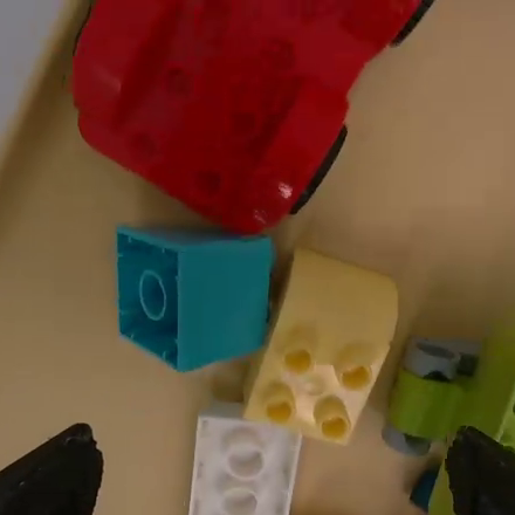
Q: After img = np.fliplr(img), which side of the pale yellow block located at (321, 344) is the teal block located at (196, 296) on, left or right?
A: right
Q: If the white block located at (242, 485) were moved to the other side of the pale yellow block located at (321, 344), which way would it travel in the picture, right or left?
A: right
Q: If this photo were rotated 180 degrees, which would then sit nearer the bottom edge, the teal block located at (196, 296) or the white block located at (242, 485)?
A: the teal block
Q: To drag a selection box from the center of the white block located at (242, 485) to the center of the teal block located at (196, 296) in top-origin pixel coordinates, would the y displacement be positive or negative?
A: negative
